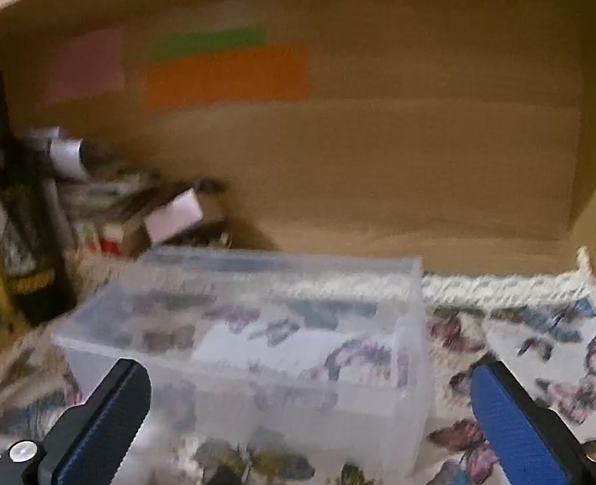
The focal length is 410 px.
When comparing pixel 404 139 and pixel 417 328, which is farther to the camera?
pixel 404 139

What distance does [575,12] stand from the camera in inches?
12.79

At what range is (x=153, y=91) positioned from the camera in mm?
466

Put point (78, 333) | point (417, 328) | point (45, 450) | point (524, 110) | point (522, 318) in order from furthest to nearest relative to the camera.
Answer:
1. point (524, 110)
2. point (522, 318)
3. point (78, 333)
4. point (417, 328)
5. point (45, 450)

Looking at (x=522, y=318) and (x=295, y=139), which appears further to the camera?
(x=295, y=139)

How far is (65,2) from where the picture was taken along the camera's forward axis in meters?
0.285

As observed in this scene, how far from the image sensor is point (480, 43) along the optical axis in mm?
371

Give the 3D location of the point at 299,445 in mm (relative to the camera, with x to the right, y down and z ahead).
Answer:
(1, 128, 236)

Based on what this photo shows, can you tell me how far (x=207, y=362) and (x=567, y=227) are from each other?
0.437 metres

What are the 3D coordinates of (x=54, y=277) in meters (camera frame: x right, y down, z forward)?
(-0.273, 0.037, 0.398)

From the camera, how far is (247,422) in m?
0.235

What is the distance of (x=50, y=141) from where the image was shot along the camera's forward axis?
37.8 cm

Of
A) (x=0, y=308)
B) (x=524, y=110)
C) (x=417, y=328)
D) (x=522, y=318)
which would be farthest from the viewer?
(x=0, y=308)

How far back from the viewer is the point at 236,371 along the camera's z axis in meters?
0.220

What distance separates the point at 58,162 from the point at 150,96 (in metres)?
0.146

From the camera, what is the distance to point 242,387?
221 mm

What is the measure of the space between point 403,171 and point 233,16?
0.869 feet

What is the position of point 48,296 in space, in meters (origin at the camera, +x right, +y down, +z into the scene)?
(-0.280, 0.058, 0.393)

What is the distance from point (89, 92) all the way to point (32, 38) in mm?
118

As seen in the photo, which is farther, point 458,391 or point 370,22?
point 370,22

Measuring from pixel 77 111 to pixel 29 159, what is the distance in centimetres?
16.0

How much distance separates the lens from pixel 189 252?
1.239ft

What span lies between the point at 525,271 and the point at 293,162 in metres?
0.320
